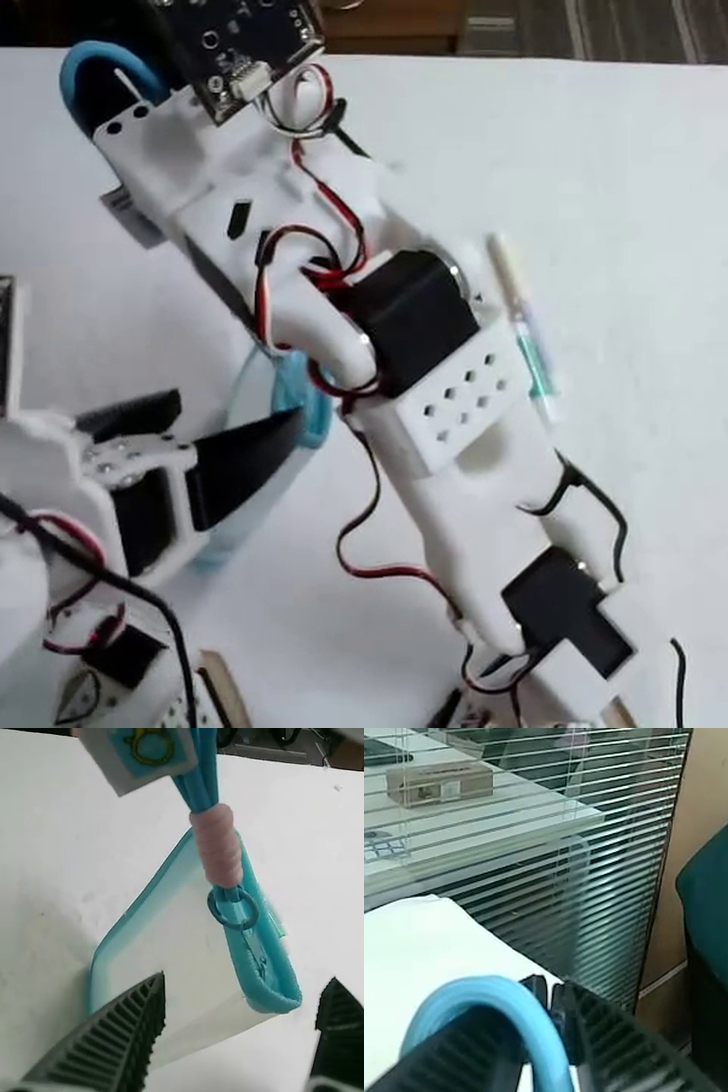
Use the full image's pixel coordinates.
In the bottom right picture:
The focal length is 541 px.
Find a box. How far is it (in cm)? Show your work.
Location: (439, 783)
Endpoints: (437, 763), (442, 802)
Span in pixels = √((442 − 437)² + (802 − 763)²) = 39 px
Actual span ≈ 5.5 cm
Depth = focal length × actual span ÷ span in pixels = 541 × 5.5 ÷ 39 = 76.3 cm
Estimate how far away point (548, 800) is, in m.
0.934
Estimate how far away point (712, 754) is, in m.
1.184
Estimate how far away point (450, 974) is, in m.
0.628
